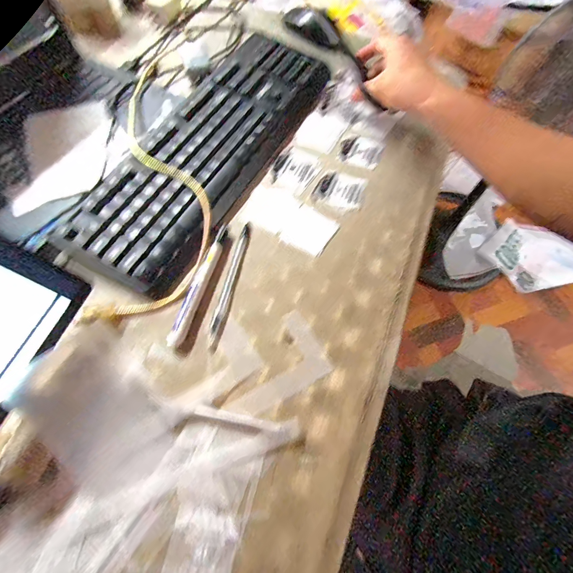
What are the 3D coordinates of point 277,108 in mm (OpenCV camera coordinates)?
(-13, -248, 449)

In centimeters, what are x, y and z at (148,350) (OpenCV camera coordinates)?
(-13.1, 6.0, 30.7)

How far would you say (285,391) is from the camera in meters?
0.297

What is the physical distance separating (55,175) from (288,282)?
1.041 feet

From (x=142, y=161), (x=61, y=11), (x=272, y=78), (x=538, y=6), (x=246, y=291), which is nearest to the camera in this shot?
(x=246, y=291)

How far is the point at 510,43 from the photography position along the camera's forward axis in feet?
6.047

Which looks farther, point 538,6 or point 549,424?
point 538,6

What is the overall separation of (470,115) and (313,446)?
384 millimetres

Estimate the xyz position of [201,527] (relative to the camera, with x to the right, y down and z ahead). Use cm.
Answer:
(-6.5, 18.7, 25.0)

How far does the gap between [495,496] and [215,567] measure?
0.355 metres

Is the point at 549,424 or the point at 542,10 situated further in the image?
the point at 542,10

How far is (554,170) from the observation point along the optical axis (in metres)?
0.334

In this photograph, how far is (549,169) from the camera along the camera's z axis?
13.26 inches

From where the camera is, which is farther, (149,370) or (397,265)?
(397,265)

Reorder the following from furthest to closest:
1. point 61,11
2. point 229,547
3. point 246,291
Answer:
1. point 61,11
2. point 246,291
3. point 229,547

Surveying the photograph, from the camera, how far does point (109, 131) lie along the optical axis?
423 millimetres

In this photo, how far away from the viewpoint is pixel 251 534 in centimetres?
24.8

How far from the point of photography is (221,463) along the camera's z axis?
0.888 feet

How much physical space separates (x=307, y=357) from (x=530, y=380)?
1140 millimetres

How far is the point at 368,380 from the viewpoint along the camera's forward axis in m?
0.304

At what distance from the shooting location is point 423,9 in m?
1.804

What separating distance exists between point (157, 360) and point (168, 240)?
127 mm

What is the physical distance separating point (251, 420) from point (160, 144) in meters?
0.333
